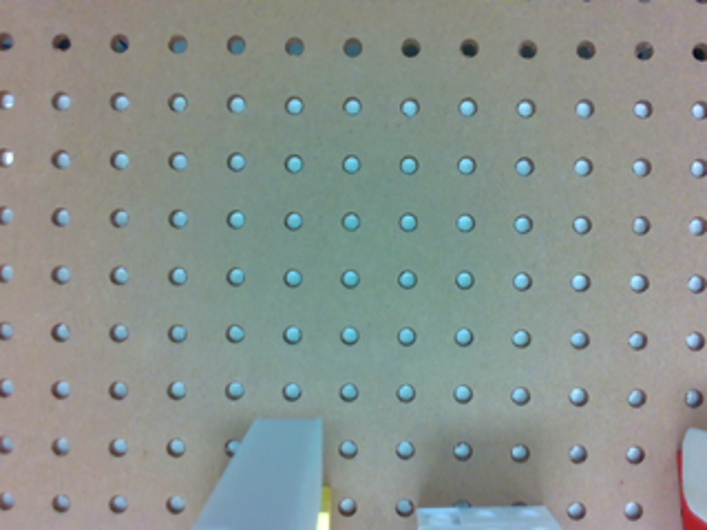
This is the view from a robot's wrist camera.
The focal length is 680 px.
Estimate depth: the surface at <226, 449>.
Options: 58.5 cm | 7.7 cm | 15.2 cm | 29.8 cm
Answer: 29.8 cm
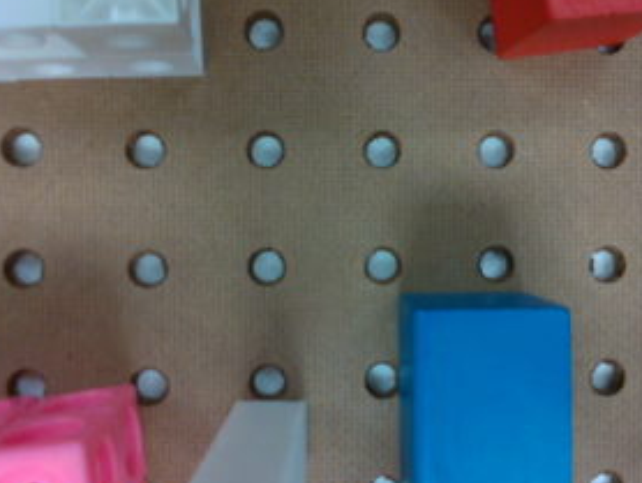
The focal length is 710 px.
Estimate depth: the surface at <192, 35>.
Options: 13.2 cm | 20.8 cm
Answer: 13.2 cm
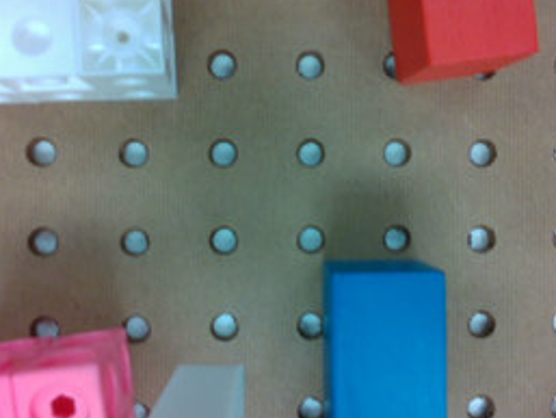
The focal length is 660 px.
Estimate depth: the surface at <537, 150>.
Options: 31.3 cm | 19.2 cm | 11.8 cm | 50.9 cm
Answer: 19.2 cm
